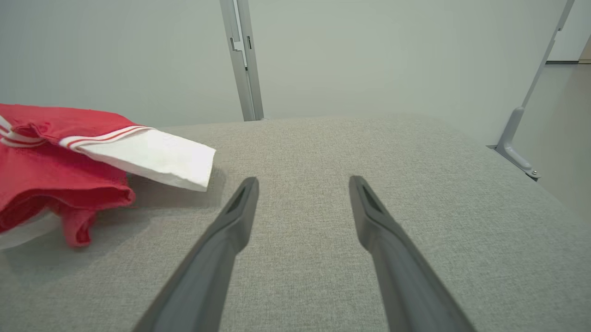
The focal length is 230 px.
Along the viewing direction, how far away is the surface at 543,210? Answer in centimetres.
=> About 24.4 centimetres from the camera.
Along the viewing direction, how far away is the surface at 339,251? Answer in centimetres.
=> About 21.0 centimetres from the camera.
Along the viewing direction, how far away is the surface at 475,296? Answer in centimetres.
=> About 17.2 centimetres from the camera.
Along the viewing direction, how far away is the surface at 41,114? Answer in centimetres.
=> About 22.3 centimetres from the camera.
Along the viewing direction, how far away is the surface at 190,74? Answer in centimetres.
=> About 72.6 centimetres from the camera.
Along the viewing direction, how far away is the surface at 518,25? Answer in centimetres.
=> About 68.0 centimetres from the camera.
